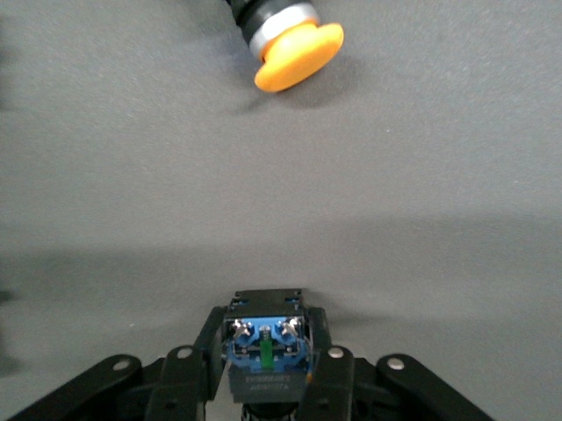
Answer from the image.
Which one is less deep in the scene, point (144, 385) or point (507, 85)?
point (144, 385)

Which one is less deep in the scene, point (430, 374) or point (108, 94)?
point (430, 374)

How far back from the lens is point (348, 135) in cm?
15.4

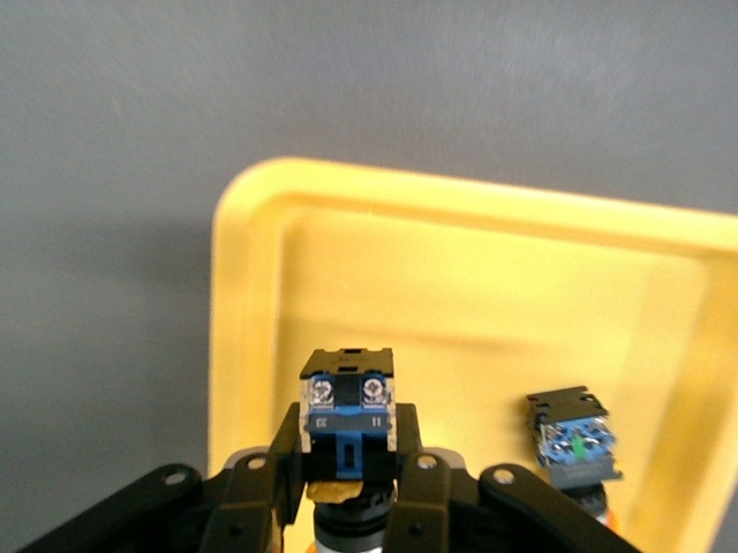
Which one is less deep in the scene, point (78, 340) or point (306, 118)?
point (306, 118)

Which one is less deep in the scene, point (334, 476) or point (149, 416)?
point (334, 476)

How far back from the lens is point (390, 313) in cm?
23.7

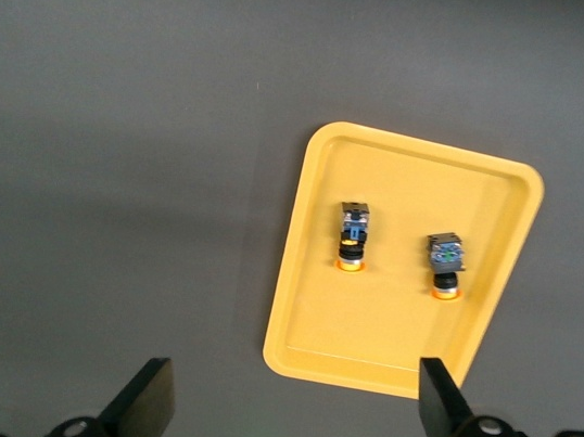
Which one is less deep in the scene, point (332, 187) or point (312, 364)?
point (332, 187)

How far back from the lens is point (568, 326) in cm?
53.3

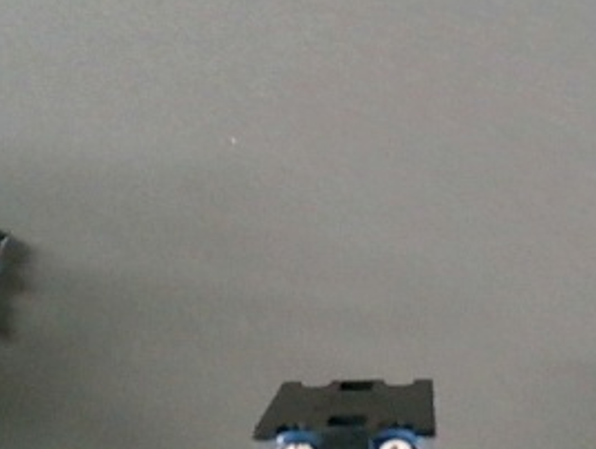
How far back from the lens is point (447, 298) in cm?
32.0

